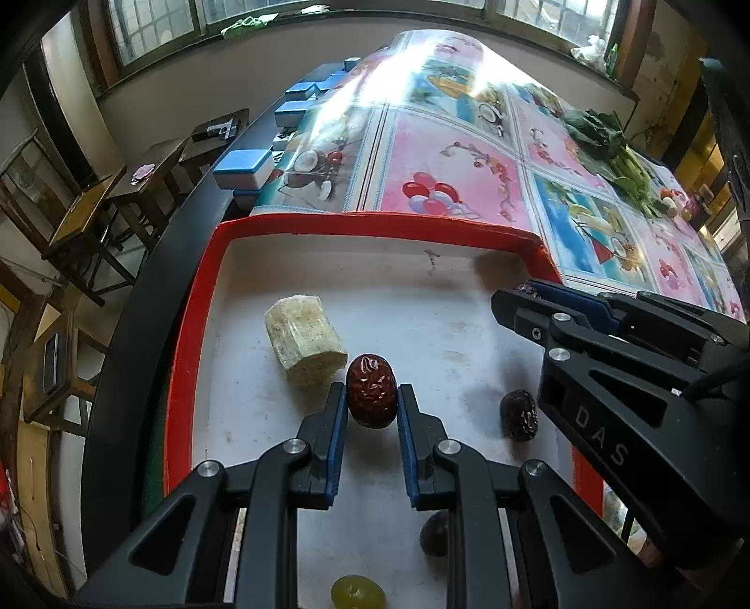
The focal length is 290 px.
Moving a pointer leftward across the image, is the dark fruit at <434, 538> reached after the pale cut chunk?
A) no
B) yes
A
Treated as a south-up map, would the pale cut chunk lie to the north of the dark fruit at <434, 538>?
A) yes
B) no
B
From the camera's viewpoint, would 'go right of the dark fruit at <434, 538>' be a good hint for finding the pale cut chunk?
A) no
B) yes
A
